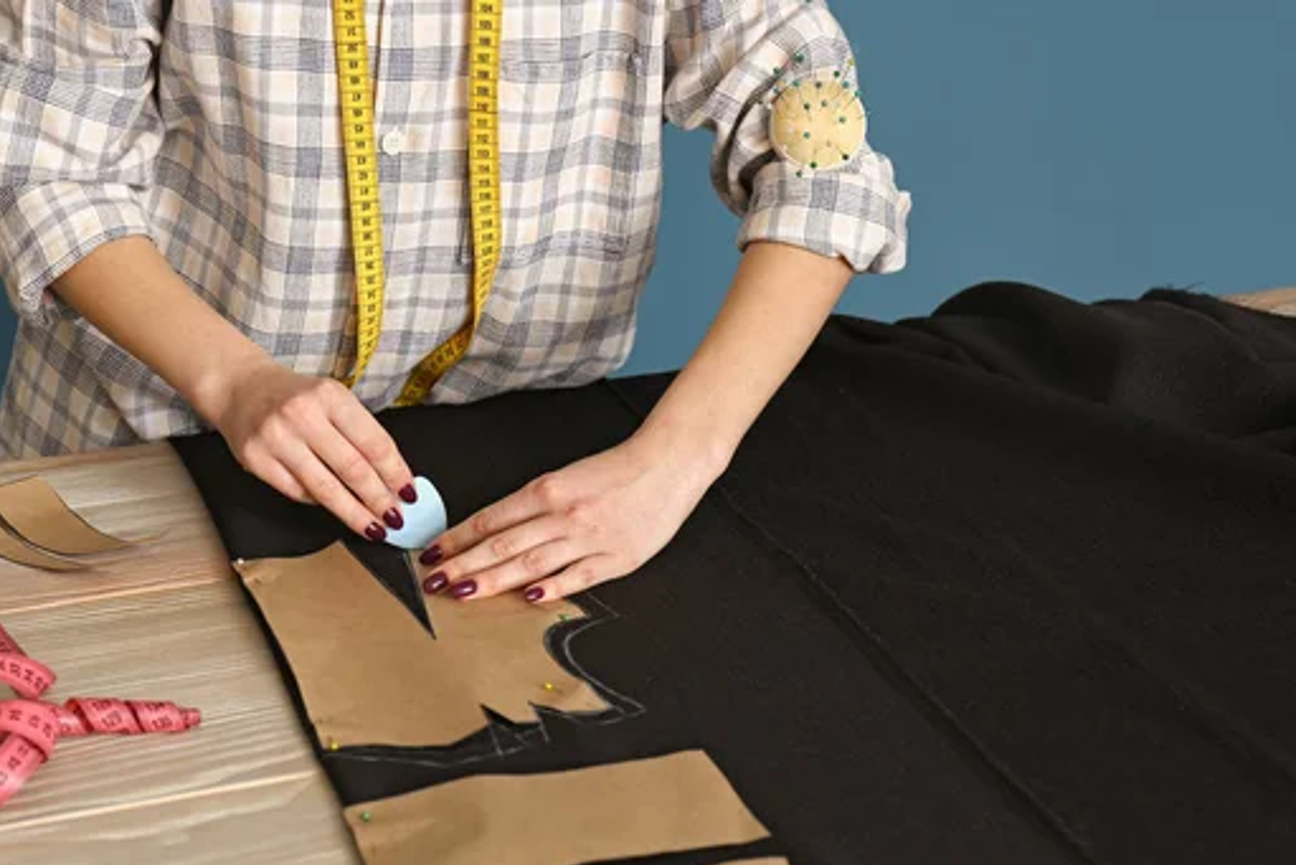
Depth to the pattern piece at <407, 658>, please. I need it in meters. Digits only.

1.62

Calculate the distance from the pattern piece at <407, 658> to the point at <888, 739>. I need it in meters. Digits only.

0.26

Compare the depth of the point at <901, 503> and the point at <888, 739>; which is closer to the camera?

point at <888, 739>

Camera distance of the point at <691, 468> (meters)? Digits only.

1.79

Report the depth value at the point at <584, 196>. I need it in meters. Digits only.

1.97

